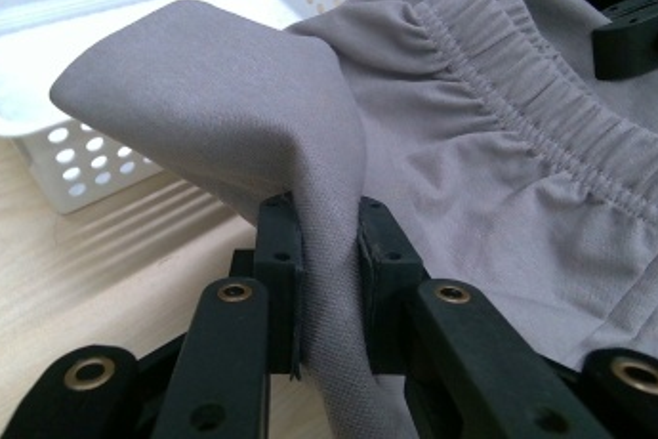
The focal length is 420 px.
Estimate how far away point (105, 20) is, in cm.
33.6
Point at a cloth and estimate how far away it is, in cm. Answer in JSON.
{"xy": [411, 104], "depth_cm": 18.9}
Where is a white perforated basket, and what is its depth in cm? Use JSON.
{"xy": [0, 33], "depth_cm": 30.4}
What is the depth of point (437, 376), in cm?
6.7
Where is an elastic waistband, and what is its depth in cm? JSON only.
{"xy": [630, 167], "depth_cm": 17.3}
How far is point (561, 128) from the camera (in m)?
0.179
